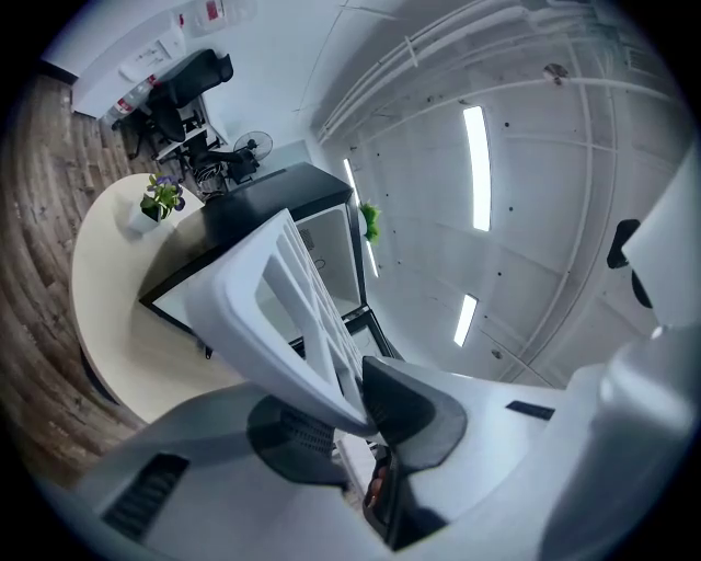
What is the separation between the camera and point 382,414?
77mm

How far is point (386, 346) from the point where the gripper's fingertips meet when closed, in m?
0.497

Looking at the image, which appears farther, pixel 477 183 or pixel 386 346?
pixel 477 183

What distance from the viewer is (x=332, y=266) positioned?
2.167 ft

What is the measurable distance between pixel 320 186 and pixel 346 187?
5.6 centimetres

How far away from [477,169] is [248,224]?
195.5 cm

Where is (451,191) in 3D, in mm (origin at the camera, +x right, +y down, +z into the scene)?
(1640, -1445, 2262)

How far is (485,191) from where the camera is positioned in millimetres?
1233

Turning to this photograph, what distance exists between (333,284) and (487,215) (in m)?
1.739

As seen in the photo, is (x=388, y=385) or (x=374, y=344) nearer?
(x=388, y=385)

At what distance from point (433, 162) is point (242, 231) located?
3.186 m

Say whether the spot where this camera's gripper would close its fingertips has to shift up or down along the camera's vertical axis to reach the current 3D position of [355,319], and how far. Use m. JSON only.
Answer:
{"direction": "down", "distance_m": 0.077}

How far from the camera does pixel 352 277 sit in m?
0.462

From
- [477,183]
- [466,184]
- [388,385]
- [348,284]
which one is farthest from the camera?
[466,184]

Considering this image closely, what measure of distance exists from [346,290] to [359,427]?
528 mm

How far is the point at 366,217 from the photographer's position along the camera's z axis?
536 millimetres

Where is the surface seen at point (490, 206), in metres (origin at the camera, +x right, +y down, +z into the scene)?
(1.364, -0.720, 1.262)

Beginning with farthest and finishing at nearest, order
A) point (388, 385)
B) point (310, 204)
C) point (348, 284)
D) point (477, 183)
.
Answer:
point (477, 183) → point (348, 284) → point (310, 204) → point (388, 385)

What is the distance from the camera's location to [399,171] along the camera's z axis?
9.866 feet

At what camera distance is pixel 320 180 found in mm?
310

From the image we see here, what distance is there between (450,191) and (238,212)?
9.940 ft

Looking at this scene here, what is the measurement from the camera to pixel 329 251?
601 millimetres

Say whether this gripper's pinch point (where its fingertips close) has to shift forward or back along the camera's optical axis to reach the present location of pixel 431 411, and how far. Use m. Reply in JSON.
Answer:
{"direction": "back", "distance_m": 0.058}

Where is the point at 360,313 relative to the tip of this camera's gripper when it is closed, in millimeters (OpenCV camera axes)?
(25, 62, 439)

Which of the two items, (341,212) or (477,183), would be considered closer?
(341,212)

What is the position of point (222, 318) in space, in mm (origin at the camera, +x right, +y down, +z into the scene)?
(-32, 10, 34)

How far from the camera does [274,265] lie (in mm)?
70
